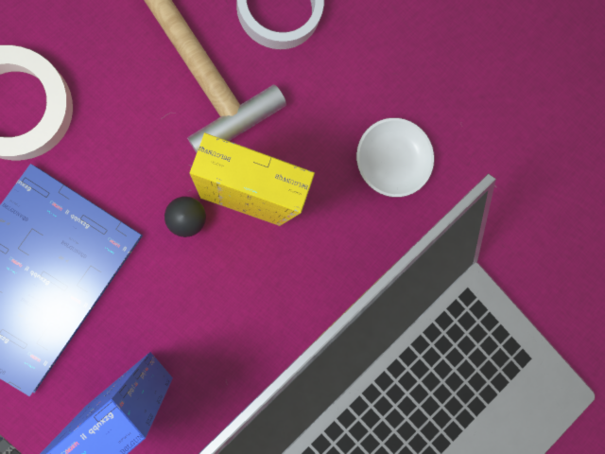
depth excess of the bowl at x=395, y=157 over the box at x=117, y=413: 9.6 inches
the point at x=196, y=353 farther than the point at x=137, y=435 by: 8.1 inches
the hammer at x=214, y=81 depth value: 23.4 inches
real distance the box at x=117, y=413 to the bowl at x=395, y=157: 15.7 inches
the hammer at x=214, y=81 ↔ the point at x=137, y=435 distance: 14.2 inches
